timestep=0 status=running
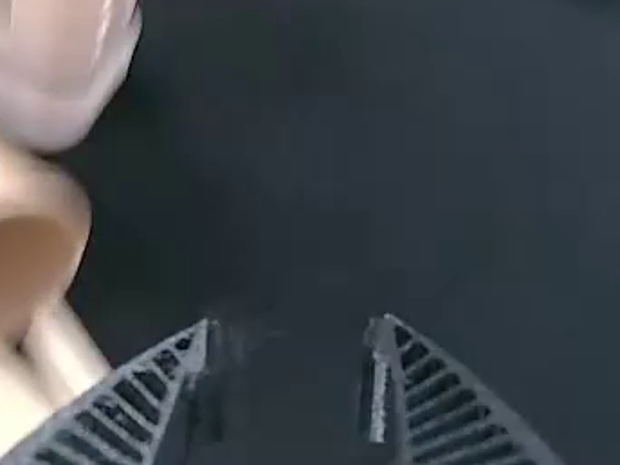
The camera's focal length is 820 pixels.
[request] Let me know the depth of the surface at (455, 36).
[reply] Roughly 41 centimetres.
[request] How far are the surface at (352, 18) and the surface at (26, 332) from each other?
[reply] 22 centimetres
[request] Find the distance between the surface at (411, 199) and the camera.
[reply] About 36 centimetres.
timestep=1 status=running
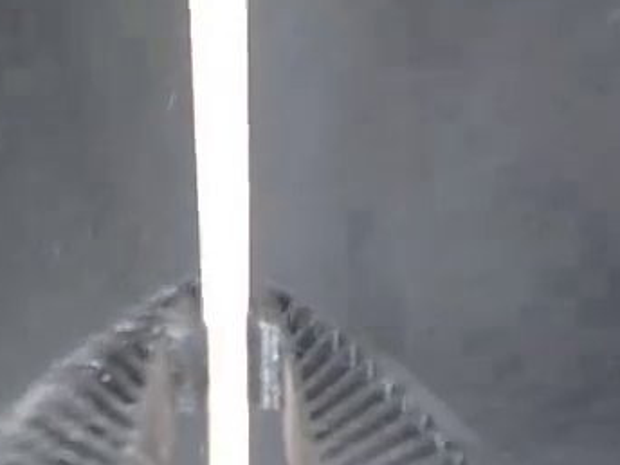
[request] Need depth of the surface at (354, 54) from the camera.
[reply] 18 centimetres, roughly.
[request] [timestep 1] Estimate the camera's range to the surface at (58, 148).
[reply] It's 17 centimetres away.
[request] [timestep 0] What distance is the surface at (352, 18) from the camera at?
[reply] Roughly 39 centimetres from the viewpoint.
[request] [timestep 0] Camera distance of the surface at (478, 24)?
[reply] It's roughly 42 centimetres from the lens.
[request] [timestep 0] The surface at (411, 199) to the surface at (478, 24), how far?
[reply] The distance is about 11 centimetres.
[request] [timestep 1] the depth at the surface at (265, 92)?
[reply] Somewhere near 18 centimetres.
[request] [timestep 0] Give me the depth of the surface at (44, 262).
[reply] Roughly 28 centimetres.
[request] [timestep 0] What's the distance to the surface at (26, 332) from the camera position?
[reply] Roughly 28 centimetres.
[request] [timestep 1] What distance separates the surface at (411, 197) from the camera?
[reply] Close to 19 centimetres.
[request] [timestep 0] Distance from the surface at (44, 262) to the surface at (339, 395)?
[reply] My estimate is 12 centimetres.
